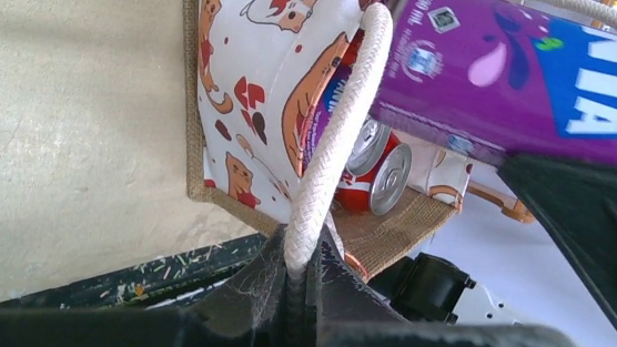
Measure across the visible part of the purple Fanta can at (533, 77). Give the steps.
Physical size ≈ 5.5 cm
Opposite edges: (510, 154), (552, 16)
Apparent size = sqrt((552 - 510)^2 + (154 - 16)^2) = 144 px
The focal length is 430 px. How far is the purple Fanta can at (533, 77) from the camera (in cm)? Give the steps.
Distance = focal length * physical size / apparent size = 430 * 5.5 / 144 = 16.4 cm
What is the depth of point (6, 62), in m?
0.20
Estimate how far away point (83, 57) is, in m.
0.22
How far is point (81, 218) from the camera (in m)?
0.25
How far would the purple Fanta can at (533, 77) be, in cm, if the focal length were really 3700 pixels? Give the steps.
Distance = focal length * physical size / apparent size = 3700 * 5.5 / 144 = 141.3 cm
